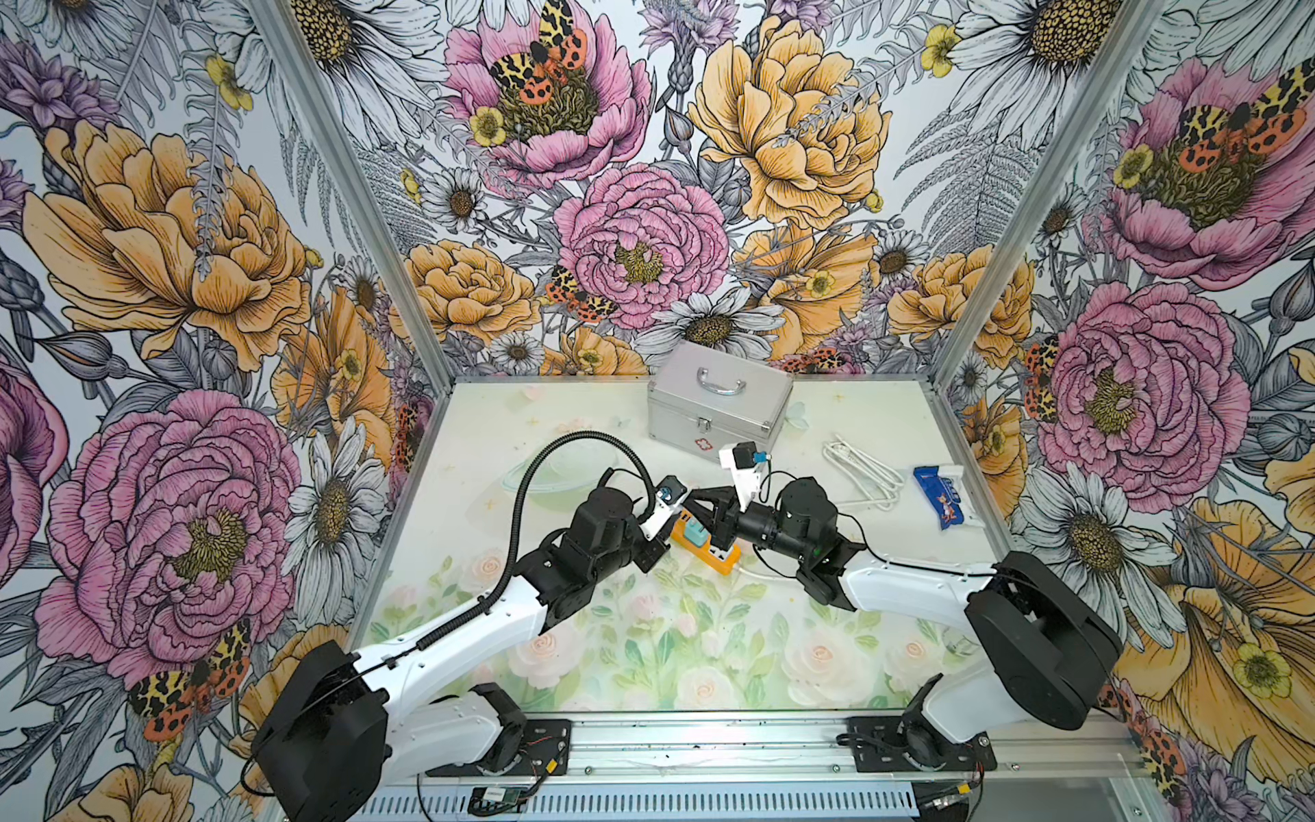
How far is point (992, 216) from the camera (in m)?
0.969
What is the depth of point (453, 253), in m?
1.026
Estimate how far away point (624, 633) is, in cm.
86.4
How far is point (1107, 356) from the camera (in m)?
0.799
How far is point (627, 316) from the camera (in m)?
1.137
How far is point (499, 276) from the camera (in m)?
1.065
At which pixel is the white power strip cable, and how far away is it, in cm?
(879, 484), 103.1 cm
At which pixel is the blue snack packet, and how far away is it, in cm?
(943, 494), 99.6 cm
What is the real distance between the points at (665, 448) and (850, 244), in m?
0.548
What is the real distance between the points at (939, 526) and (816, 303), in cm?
51.0
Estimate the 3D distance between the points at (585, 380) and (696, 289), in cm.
36.5
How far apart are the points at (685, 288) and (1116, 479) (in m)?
0.800
